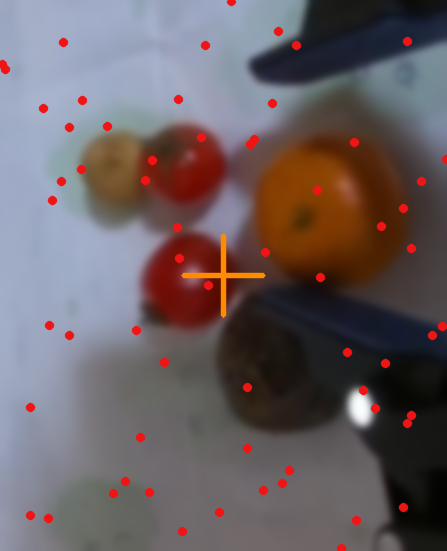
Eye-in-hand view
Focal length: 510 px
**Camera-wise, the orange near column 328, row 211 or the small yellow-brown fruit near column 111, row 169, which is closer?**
the orange

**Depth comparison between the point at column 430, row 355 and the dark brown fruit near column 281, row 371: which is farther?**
the dark brown fruit near column 281, row 371

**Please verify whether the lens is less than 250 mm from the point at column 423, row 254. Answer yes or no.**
yes

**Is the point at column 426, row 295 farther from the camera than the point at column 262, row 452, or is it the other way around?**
the point at column 262, row 452

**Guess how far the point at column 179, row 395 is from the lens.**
173 mm

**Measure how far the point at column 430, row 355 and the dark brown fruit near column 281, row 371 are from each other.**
58 mm

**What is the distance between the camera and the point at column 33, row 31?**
211 mm

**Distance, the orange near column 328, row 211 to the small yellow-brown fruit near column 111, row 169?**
80 mm

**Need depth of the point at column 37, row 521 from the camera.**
224 mm

